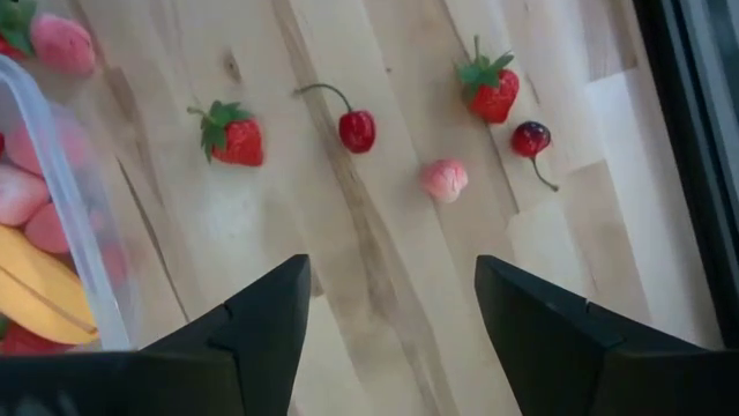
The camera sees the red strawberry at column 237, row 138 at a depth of 0.207 m.
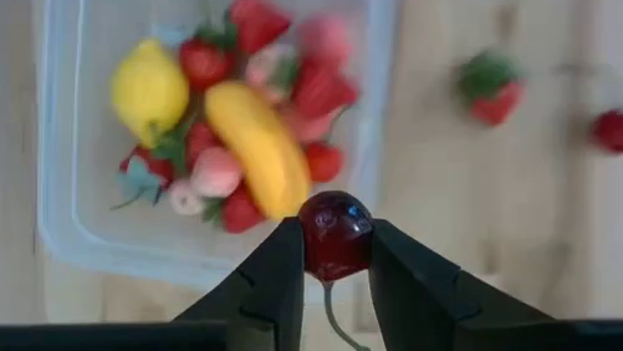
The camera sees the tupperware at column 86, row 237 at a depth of 0.228 m.
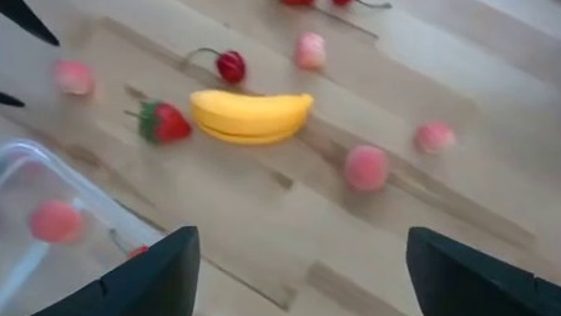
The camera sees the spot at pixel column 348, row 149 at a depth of 0.325 m.
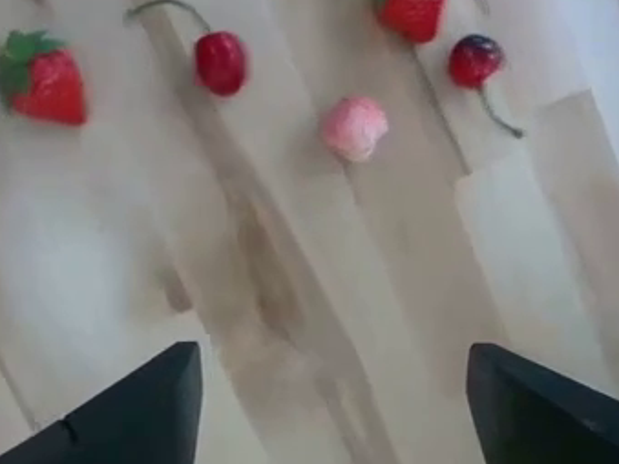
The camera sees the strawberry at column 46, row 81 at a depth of 0.228 m.
